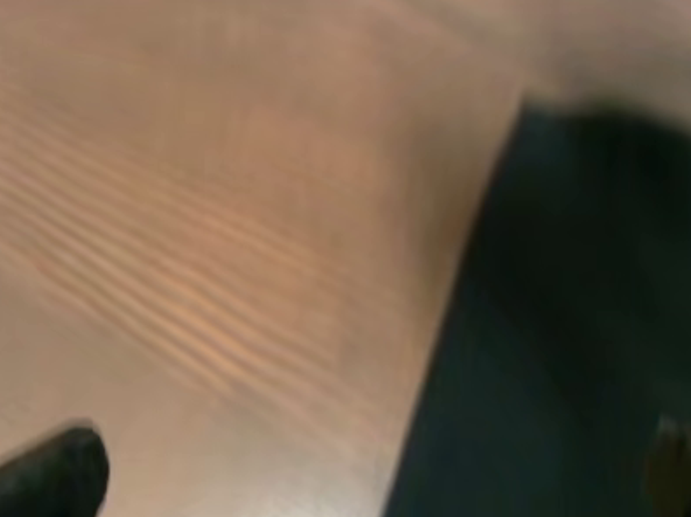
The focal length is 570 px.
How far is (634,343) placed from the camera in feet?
0.840

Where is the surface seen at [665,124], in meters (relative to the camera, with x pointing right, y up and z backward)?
(0.164, 0.069, -0.279)

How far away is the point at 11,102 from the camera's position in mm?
341

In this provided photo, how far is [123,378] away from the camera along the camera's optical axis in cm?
28.8

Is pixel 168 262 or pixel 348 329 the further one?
pixel 168 262

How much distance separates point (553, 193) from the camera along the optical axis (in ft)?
0.914

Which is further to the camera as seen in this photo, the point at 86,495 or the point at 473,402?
the point at 473,402

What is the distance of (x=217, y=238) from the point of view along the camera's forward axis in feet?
0.984

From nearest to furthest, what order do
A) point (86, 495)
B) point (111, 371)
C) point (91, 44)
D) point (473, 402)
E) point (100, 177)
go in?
1. point (86, 495)
2. point (473, 402)
3. point (111, 371)
4. point (100, 177)
5. point (91, 44)

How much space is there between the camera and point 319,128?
0.307m

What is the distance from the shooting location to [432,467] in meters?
0.256

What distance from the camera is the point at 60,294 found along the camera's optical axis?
30.5cm

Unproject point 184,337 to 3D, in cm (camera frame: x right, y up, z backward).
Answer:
(-8.0, -4.0, -28.9)

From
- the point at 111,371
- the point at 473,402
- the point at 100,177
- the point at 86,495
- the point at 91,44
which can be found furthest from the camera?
the point at 91,44

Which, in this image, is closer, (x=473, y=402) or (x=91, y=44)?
(x=473, y=402)

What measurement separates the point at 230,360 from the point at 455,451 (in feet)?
0.380

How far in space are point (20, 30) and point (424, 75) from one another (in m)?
0.249

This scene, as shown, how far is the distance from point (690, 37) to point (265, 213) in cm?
24.5

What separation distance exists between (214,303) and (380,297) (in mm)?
84

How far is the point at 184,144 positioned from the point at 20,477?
262 millimetres

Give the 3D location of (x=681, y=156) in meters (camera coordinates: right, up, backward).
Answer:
(0.169, 0.051, -0.274)

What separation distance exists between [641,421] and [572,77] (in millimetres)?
176

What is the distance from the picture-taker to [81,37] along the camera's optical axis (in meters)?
0.346
